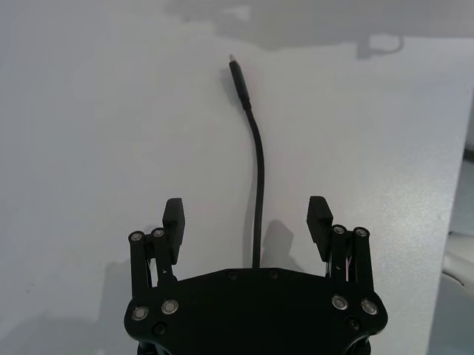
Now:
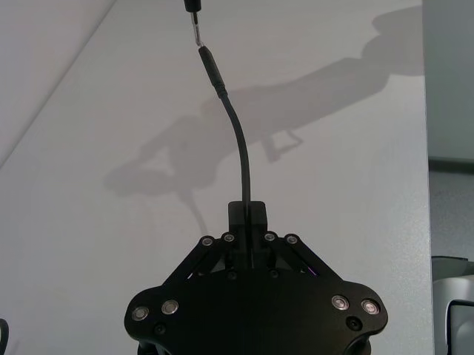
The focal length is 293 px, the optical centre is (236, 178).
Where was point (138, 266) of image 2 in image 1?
[117, 151]
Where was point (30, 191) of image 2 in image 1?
out of view
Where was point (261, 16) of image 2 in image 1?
out of view
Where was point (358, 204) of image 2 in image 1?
[387, 134]
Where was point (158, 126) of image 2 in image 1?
out of view
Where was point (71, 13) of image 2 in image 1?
out of view
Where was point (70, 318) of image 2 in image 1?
[20, 197]
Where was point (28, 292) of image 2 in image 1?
out of view
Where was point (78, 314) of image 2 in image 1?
[30, 194]
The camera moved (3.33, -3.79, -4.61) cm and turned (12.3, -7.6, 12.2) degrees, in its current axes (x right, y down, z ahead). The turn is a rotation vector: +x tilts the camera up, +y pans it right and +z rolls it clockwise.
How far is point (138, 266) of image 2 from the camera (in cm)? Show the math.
In image 1: (117, 151)
Lens distortion: small
Without the rotation = (117, 151) rotated by (-12.3, 7.6, -12.2) degrees = (163, 235)
Parallax in y = 235 − 266 = -31 px
Pixels from centre = 235 − 178 = 57 px
Depth = (focal length × move down − pixels from centre × move ahead) / parallax = (293 × (-3.79) − 57 × (-4.61)) / (-31) = (-1110.47 − (-262.77)) / (-31) = -847.7 / (-31) = 27.3 cm
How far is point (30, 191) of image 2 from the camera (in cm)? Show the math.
In image 1: out of view, so can't triangulate
Depth ≈ 33.6 cm
